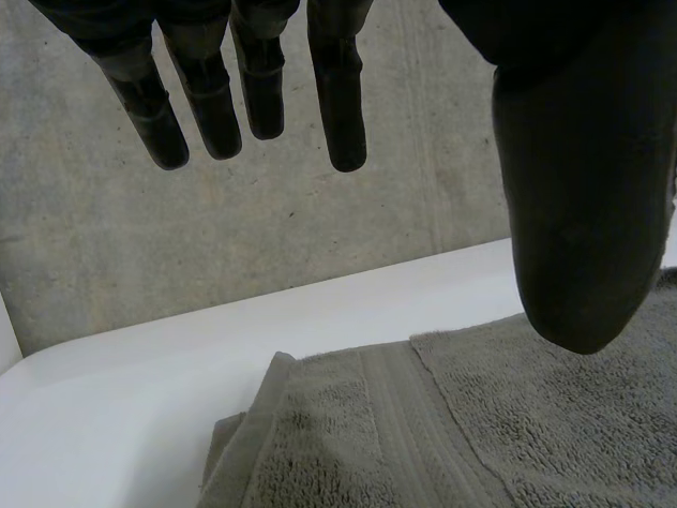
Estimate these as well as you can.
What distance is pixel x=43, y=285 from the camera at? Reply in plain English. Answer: Pixel x=43, y=285 lies at roughly 0.510 metres from the camera.
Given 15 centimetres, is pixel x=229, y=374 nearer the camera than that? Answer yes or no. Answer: no
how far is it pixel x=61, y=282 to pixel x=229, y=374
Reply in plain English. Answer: The estimated distance from pixel x=229, y=374 to pixel x=61, y=282 is 0.306 metres.
